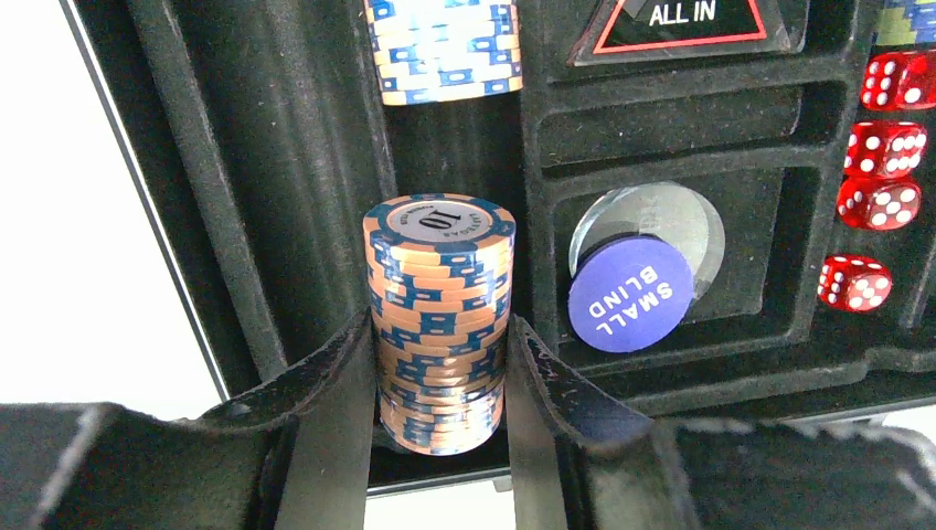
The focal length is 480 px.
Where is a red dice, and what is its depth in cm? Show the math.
Position in the image: (855, 284)
Edge pixels: (850, 310), (860, 256)
Size in pixels = √((860 - 850)² + (310 - 256)²) = 55 px
Actual size ≈ 2.2 cm
Depth = focal length · actual size / size in pixels = 480 · 2.2 / 55 = 19.2 cm
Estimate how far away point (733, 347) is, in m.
0.187
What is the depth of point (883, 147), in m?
0.158
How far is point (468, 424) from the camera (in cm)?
13.5
